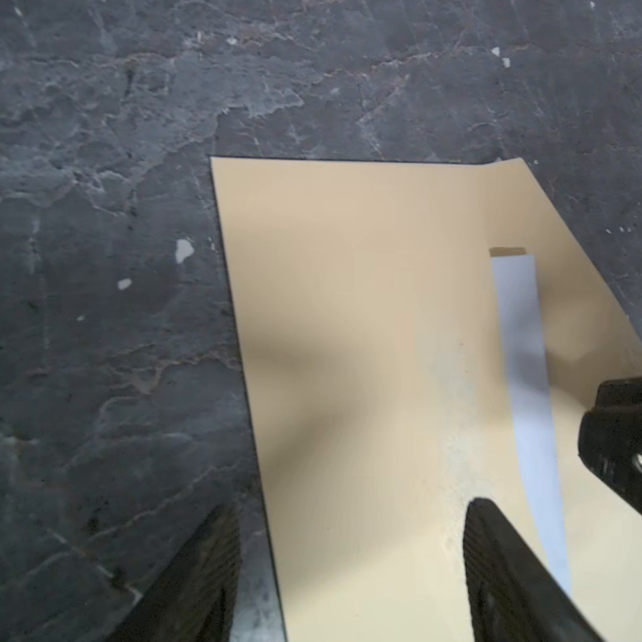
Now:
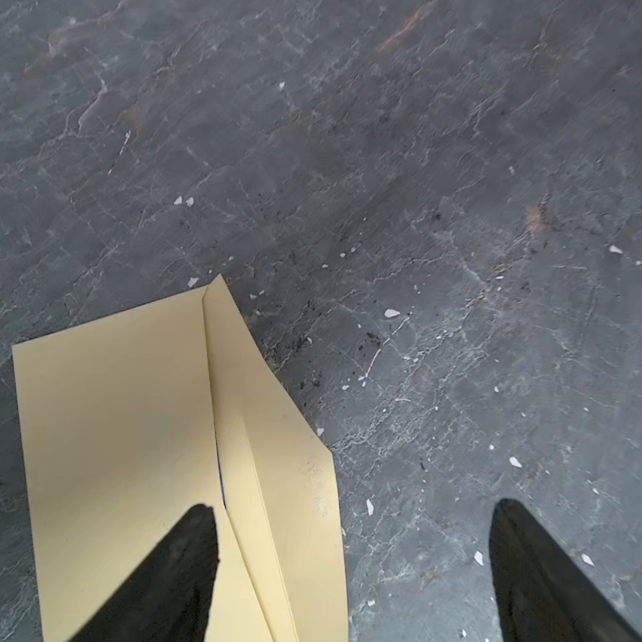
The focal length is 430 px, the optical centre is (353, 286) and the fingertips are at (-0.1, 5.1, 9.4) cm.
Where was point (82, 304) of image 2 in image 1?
[380, 101]
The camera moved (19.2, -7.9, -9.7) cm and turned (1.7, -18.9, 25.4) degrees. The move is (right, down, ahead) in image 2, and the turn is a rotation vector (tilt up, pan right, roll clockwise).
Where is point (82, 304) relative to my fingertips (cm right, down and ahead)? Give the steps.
Match in image 1: (380, 101)
Lens distortion: small
With the camera's turn undone = (380, 101) rotated by (-1.7, 18.9, -25.4) degrees = (439, 83)
Shift in x = 439 − 82 = 357 px
Pixels from centre = 439 − 353 = 86 px
Depth = (focal length × move right − pixels from centre × move ahead) / shift = (430 × 19.2 − 86 × (-9.7)) / 357 = (8256 − (-834.2)) / 357 = 9090.2 / 357 = 25.5 cm
Right of the camera = (x − centre x) × depth / focal length = (82 − 353) × 25.5 / 430 = -16.1 cm
Down from the camera = (y − centre y) × depth / focal length = (304 − 286) × 25.5 / 430 = 1.1 cm
From the fingertips = (right, down, depth) − fingertips = (-16.1, 1.1, 25.5) − (-0.1, 5.1, 9.4) = (-16.0, -4.0, 16.1) cm
Between the fingers? no
